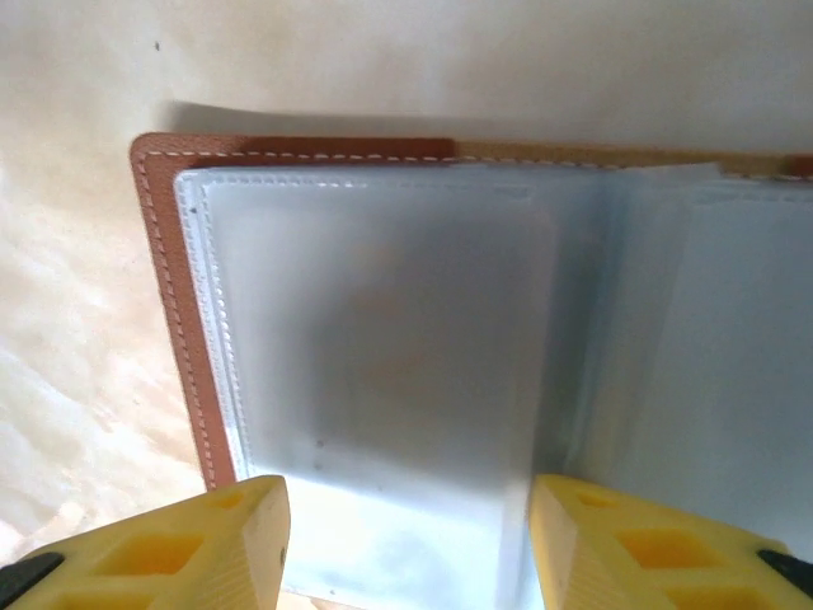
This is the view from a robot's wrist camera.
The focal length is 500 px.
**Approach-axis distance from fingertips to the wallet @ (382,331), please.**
7mm

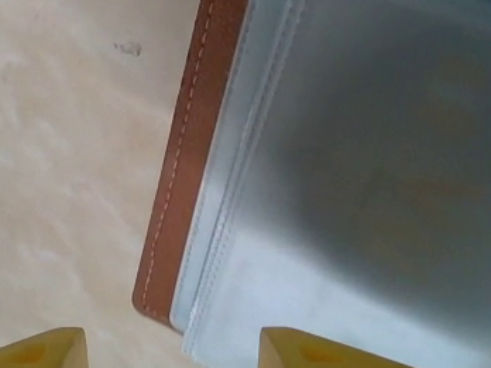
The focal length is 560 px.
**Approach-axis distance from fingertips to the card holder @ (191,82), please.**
39mm

